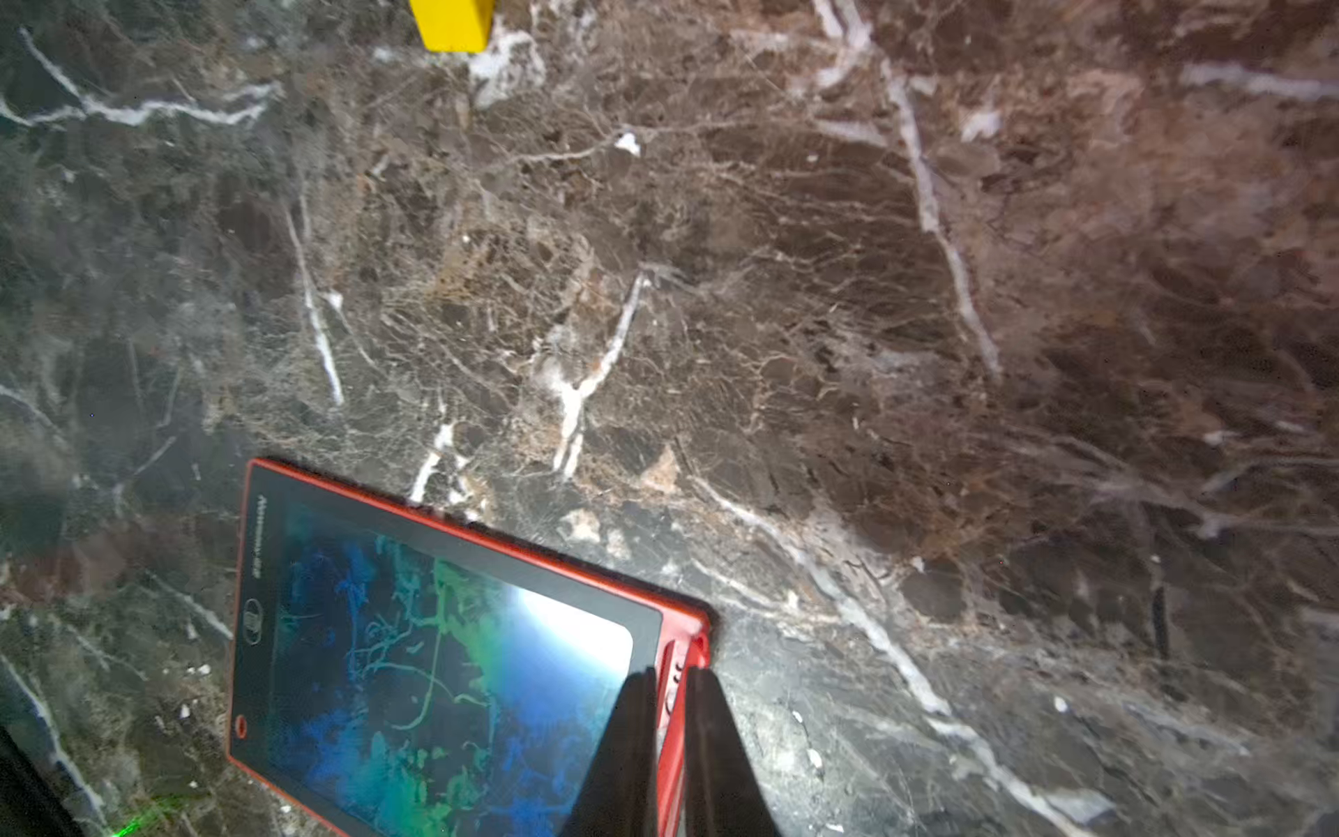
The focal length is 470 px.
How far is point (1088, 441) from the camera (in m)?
0.119
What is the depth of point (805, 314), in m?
0.142
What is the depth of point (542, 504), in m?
0.174
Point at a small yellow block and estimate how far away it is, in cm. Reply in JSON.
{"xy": [457, 30], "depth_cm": 16.8}
